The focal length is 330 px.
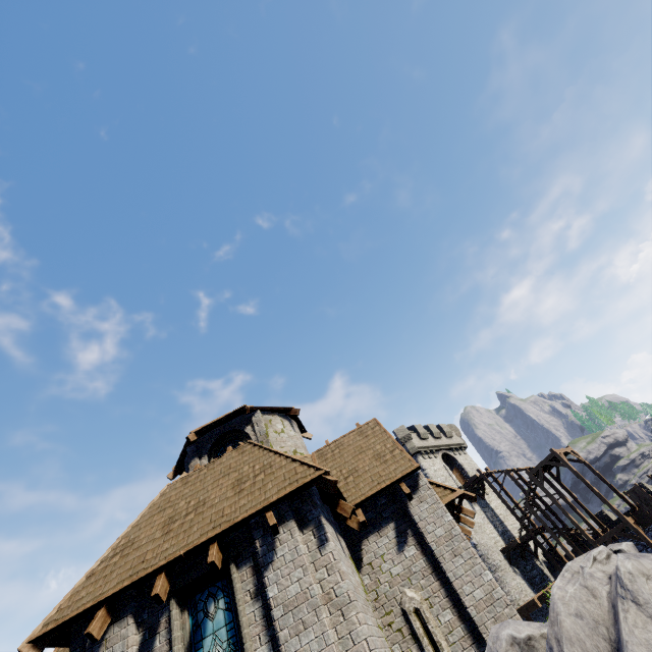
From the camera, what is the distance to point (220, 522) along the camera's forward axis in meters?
7.70

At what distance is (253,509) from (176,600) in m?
2.36

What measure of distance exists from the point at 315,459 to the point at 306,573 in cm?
614

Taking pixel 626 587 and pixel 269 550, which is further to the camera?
pixel 269 550

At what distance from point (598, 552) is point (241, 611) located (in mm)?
6603

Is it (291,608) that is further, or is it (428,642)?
(428,642)

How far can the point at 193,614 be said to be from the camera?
700 centimetres

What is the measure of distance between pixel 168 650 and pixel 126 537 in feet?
11.1

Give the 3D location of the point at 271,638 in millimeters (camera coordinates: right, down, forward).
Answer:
(-1052, 6027, 6293)

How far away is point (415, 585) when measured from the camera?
8.63m

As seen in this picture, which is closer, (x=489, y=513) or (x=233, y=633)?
(x=233, y=633)

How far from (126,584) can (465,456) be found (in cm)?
4004

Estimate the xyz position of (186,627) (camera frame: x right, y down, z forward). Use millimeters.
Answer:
(-2901, 6280, 6801)

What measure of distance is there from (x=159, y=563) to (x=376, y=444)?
745 centimetres

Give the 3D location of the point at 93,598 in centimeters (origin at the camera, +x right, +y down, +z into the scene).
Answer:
(-513, 601, 718)

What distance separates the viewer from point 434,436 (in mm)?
38500

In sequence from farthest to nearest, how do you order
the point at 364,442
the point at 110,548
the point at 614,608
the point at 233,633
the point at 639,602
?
the point at 364,442 > the point at 110,548 > the point at 233,633 > the point at 614,608 > the point at 639,602

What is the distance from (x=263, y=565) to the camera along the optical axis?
274 inches

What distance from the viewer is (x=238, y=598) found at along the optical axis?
6.75 meters

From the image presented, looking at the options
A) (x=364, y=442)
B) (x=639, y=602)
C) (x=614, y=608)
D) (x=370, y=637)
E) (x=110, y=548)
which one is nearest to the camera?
(x=639, y=602)

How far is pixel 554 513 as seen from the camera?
2955 centimetres

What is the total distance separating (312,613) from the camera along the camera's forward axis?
6.23 m

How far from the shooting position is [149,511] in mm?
9664
